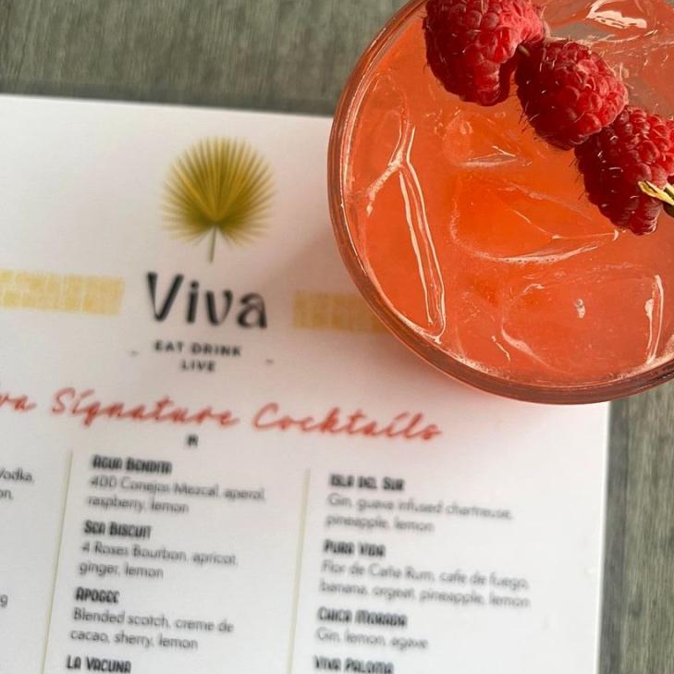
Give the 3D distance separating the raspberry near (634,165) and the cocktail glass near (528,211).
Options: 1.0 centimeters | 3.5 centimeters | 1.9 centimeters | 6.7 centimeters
3.5 centimeters
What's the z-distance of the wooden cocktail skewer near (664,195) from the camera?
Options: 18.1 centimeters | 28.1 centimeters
28.1 centimeters
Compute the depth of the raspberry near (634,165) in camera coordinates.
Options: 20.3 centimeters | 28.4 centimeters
28.4 centimeters
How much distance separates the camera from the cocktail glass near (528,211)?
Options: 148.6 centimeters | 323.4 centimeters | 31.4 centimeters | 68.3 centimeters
31.4 centimeters
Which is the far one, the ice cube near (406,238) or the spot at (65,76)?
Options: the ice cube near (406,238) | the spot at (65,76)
the spot at (65,76)
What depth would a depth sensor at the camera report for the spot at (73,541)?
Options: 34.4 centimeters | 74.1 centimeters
34.4 centimeters
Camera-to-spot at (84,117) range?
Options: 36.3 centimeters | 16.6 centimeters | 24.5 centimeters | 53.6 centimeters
36.3 centimeters
